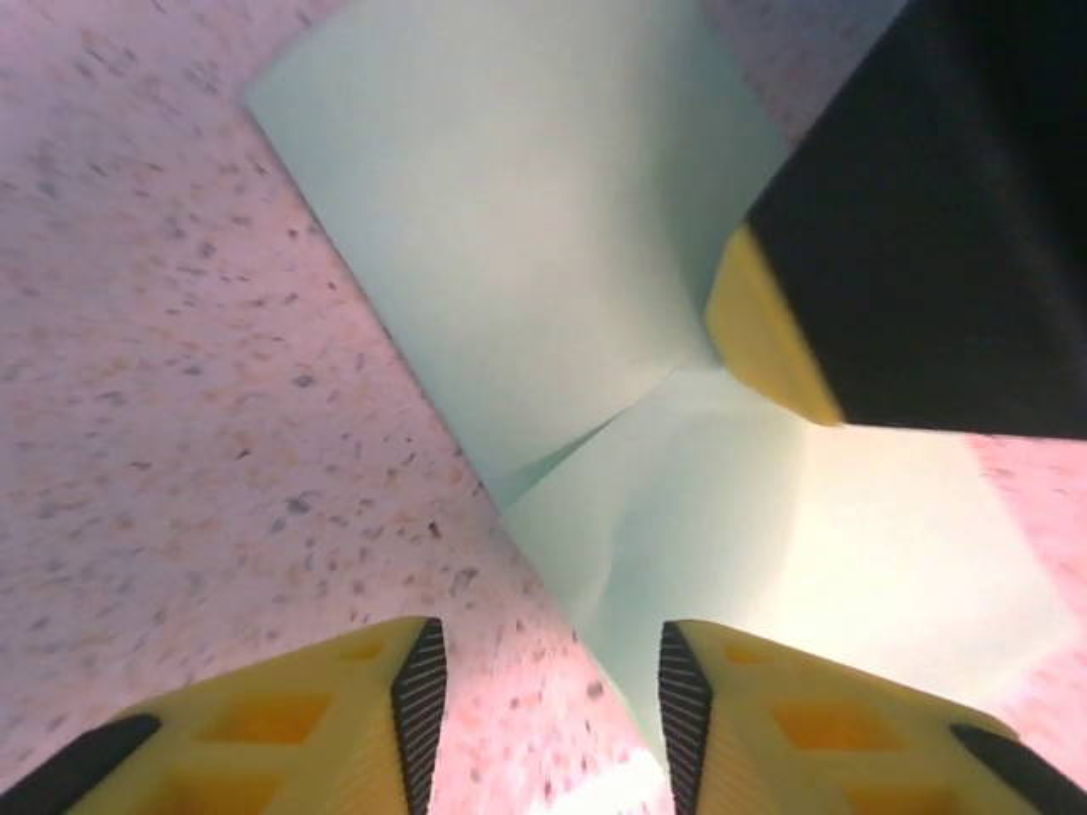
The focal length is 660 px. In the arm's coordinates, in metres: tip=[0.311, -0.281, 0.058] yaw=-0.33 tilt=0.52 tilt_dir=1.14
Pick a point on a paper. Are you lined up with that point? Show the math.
Paper: at (530, 174)
Going straight down, the gripper lands at: (540, 577)
Gap right in the image ≈ -0.003 m
Gap up in the image ≈ 0.088 m
Image right, in the arm's axes = (cos(yaw), sin(yaw)) = (cos(-0.33), sin(-0.33)) = (0.946, -0.324)
Image up, in the arm's axes = (-sin(yaw), cos(yaw)) = (0.324, 0.946)
Move = gap right × image right + gap up × image up = -0.003 × (0.946, -0.324) + 0.088 × (0.324, 0.946) = (0.026, 0.084) m
Target = tip + move = (0.311, -0.281) + (0.026, 0.084) = (0.337, -0.197) m
Distance to move = √(0.026² + 0.084²) = 0.088 m
Lined up (within 0.02 m)? 0.088 ≥ 0.02, so no
